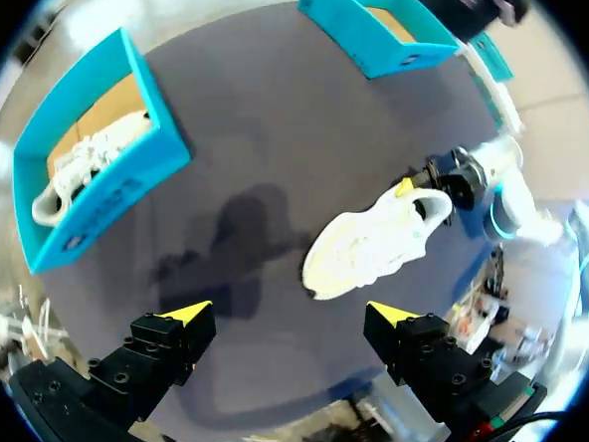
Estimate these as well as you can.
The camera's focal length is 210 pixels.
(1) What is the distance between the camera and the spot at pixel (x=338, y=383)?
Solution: From the lens, the spot at pixel (x=338, y=383) is about 0.383 m away.
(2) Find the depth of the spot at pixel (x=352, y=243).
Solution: The spot at pixel (x=352, y=243) appears at a camera distance of 0.302 m.
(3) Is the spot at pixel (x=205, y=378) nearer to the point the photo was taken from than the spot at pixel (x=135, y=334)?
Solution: No
